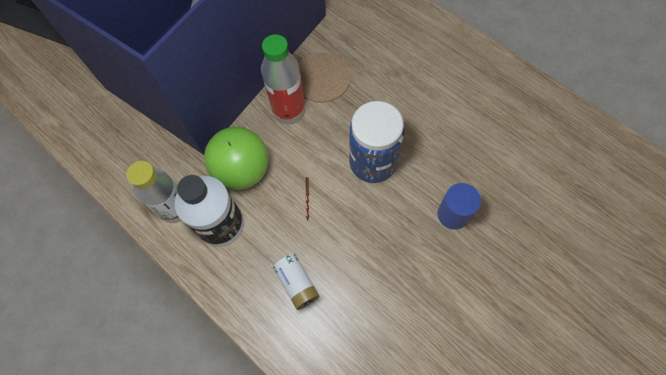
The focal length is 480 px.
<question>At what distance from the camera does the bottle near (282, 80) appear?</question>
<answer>It's roughly 0.606 m from the lens.</answer>
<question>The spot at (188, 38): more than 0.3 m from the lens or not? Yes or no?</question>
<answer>Yes</answer>
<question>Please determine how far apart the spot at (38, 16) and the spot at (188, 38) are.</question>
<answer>Close to 0.422 m.</answer>
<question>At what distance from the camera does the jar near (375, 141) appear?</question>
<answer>The camera is 0.564 m from the jar near (375, 141).</answer>
